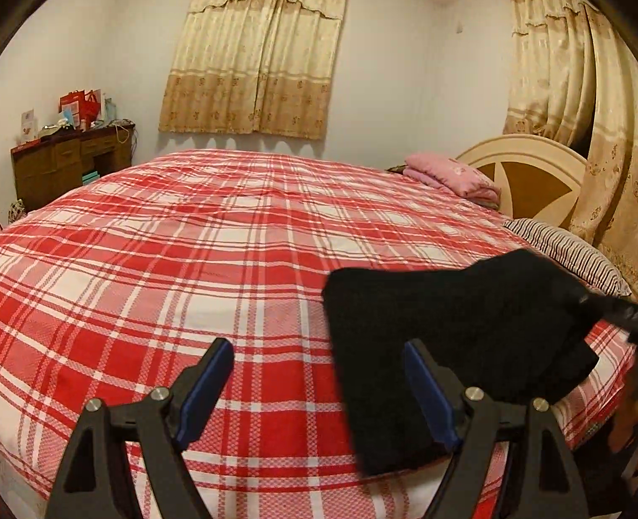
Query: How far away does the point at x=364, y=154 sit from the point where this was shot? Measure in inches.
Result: It's roughly 91.4 in from the lens.
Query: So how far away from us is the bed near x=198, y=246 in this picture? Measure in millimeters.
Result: The camera is 310 mm from the bed near x=198, y=246.
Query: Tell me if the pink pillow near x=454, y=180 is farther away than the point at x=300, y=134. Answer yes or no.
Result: No
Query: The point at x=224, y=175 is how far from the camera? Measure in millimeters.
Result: The point at x=224, y=175 sits about 688 mm away.
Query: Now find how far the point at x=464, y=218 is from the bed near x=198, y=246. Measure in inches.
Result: Estimated: 32.7 in.
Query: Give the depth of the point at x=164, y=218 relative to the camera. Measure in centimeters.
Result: It's roughly 36.5 cm from the lens.
